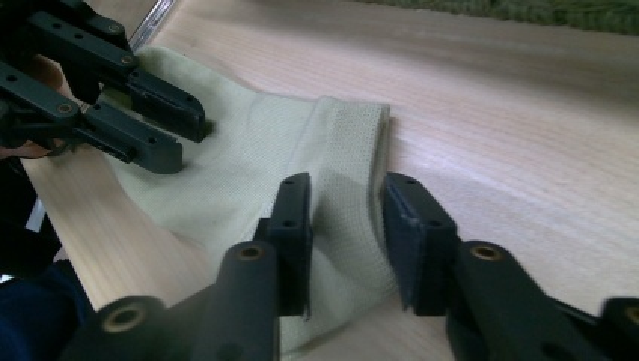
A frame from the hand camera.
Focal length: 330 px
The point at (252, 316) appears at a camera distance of 4.9 cm.
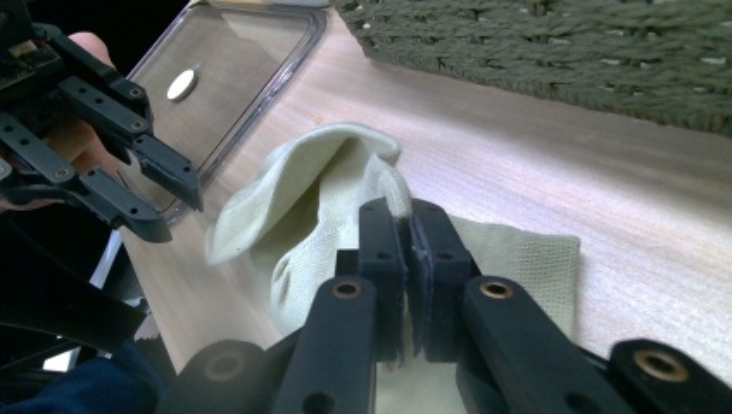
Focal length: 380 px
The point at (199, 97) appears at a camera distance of 32.7 cm.
